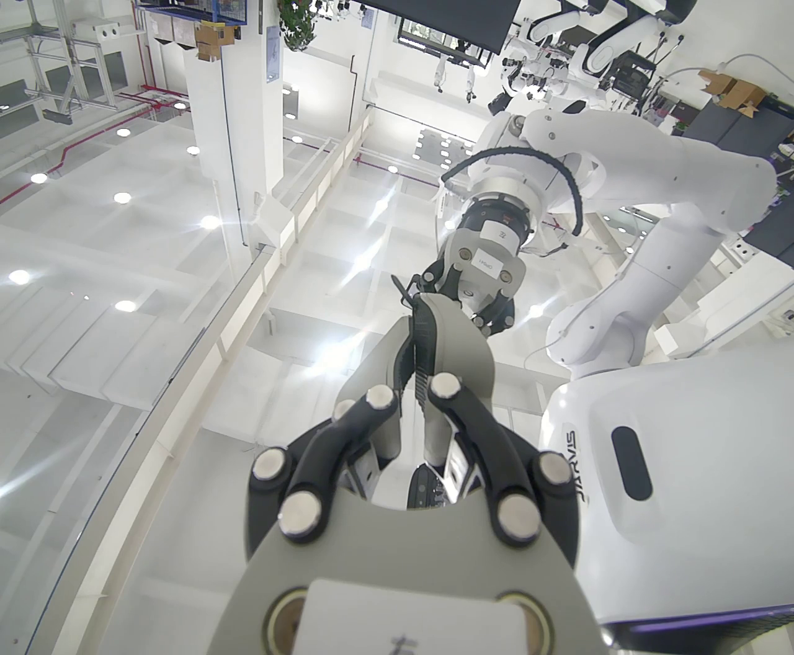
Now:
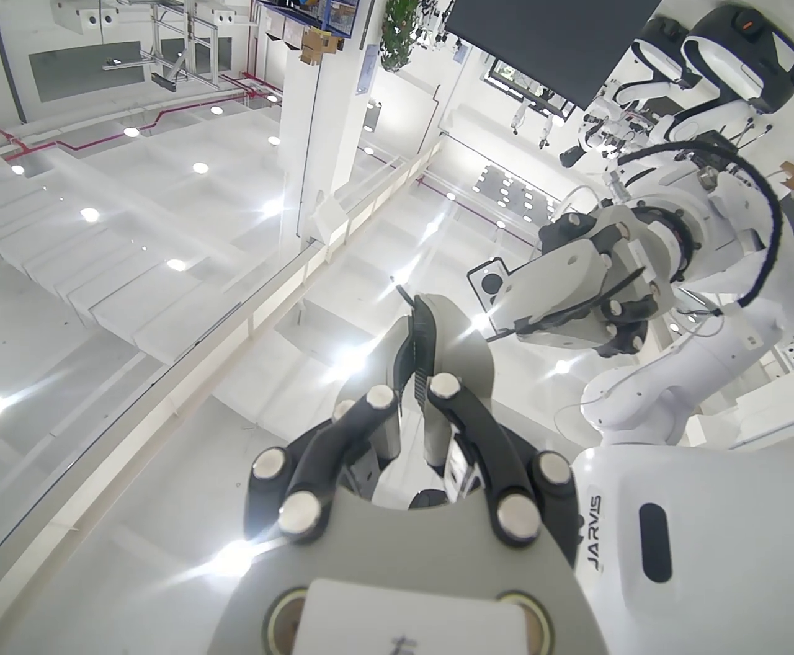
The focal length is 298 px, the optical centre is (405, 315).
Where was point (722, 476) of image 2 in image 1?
[682, 386]
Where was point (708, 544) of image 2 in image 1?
[680, 454]
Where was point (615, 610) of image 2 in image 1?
[608, 536]
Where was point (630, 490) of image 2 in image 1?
[600, 418]
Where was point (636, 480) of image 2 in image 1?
[603, 408]
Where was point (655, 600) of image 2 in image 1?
[642, 518]
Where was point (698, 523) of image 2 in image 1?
[667, 436]
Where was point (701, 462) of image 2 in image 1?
[660, 377]
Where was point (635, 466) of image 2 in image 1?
[600, 395]
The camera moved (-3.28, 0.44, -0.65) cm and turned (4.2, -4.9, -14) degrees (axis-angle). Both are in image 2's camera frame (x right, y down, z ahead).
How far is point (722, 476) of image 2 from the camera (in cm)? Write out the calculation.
Same point in image 1: (682, 386)
Lens distortion: too large to triangulate
Depth ≈ 27.9 cm
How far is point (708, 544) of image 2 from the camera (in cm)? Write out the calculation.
Same point in image 1: (680, 454)
Lens distortion: too large to triangulate
Depth ≈ 24.1 cm
